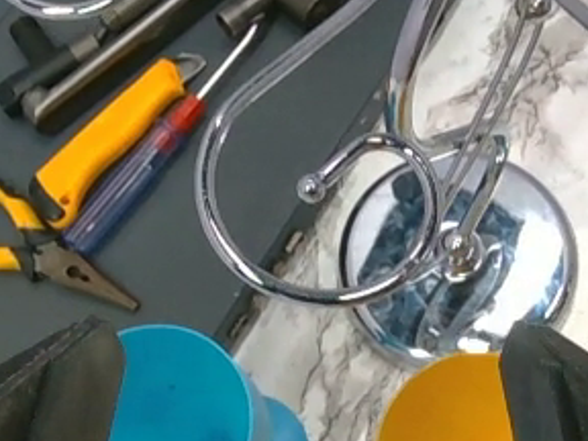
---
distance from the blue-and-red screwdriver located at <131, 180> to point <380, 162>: 163 millimeters
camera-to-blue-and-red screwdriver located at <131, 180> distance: 498 millimeters
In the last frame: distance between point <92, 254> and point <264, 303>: 110 millimeters
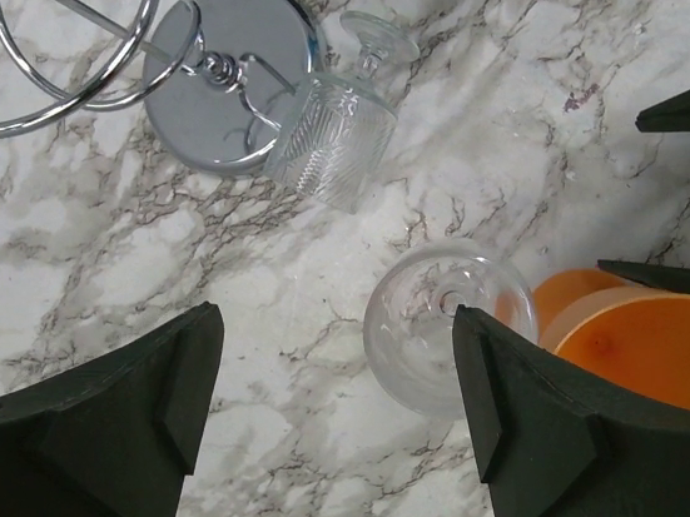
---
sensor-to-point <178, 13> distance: 364 millimeters
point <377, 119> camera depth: 299 millimeters
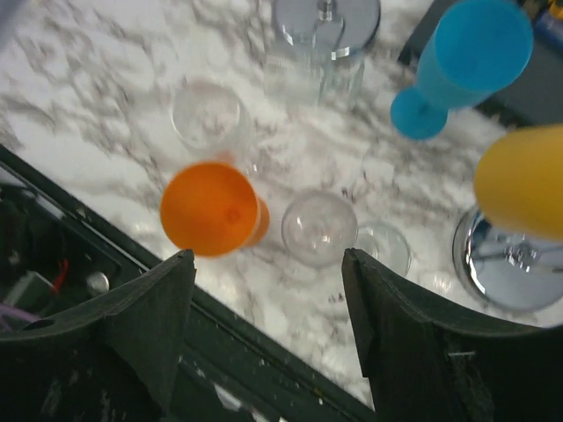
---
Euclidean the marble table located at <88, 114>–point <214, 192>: 268 millimeters
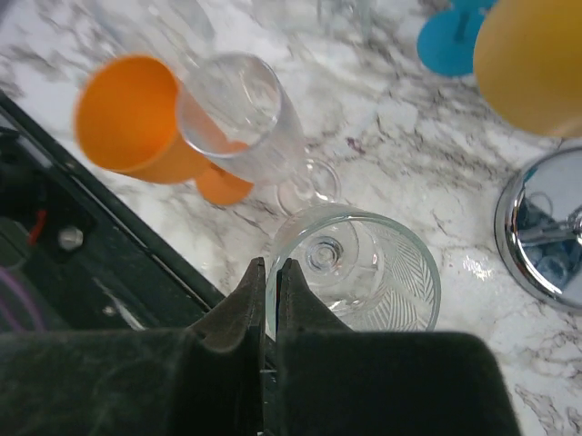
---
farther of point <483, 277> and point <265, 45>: point <265, 45>
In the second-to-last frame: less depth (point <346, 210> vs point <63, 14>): point <346, 210>
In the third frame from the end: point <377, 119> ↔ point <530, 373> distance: 235 millimeters
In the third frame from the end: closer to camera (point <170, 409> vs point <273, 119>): point <170, 409>
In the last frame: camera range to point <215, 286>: 384 millimeters
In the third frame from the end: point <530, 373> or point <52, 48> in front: point <530, 373>
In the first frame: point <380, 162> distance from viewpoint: 538 millimeters
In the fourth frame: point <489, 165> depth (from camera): 337 millimeters
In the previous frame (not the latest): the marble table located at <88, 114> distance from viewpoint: 475 millimeters
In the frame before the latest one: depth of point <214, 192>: 342 millimeters
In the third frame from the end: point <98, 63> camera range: 409 millimeters
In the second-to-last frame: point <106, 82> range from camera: 477 millimeters
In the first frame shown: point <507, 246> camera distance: 486 millimeters
